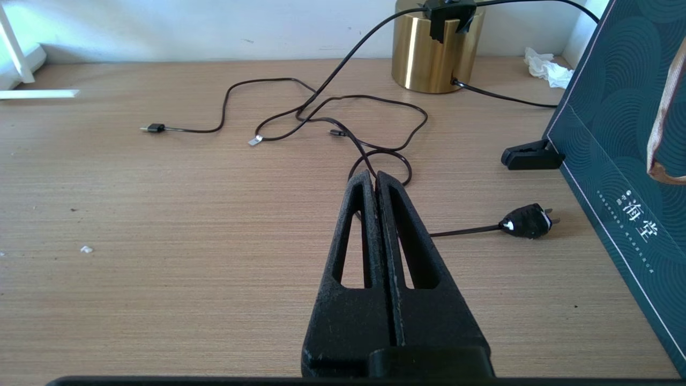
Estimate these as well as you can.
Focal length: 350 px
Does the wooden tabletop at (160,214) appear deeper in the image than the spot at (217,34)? No.
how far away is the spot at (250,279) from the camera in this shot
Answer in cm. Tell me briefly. The camera sees the spot at (250,279) at a depth of 31 cm.
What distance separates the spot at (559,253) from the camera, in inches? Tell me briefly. The distance from the camera to the spot at (559,253) is 13 in.
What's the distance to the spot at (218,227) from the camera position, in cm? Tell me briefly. Seen from the camera, the spot at (218,227) lies at a depth of 35 cm.
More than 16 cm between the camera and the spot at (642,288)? Yes.
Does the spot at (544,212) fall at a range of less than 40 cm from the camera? Yes.
